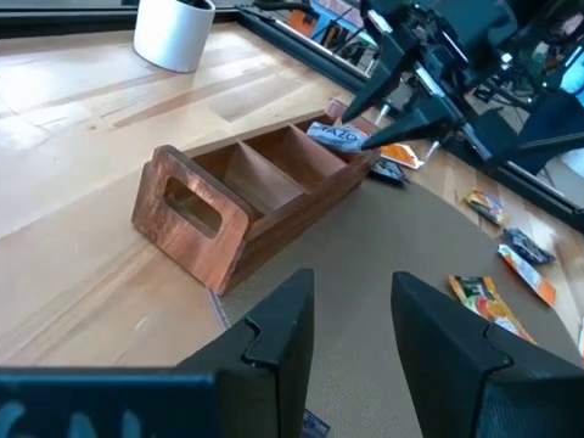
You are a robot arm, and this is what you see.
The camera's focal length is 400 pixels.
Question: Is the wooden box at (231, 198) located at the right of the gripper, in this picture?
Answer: no

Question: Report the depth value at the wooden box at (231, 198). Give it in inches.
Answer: 8.4

